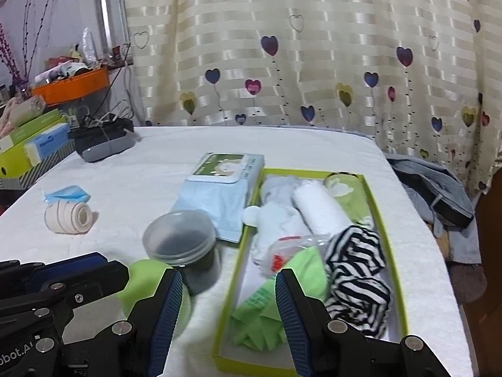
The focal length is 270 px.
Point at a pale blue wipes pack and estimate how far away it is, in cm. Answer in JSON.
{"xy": [224, 202], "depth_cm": 28.9}
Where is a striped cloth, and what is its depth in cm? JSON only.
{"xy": [354, 259], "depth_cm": 21.9}
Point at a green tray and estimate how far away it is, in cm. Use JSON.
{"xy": [279, 355], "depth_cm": 19.3}
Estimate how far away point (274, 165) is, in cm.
45.4
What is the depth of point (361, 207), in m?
0.28
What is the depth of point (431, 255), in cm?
25.1
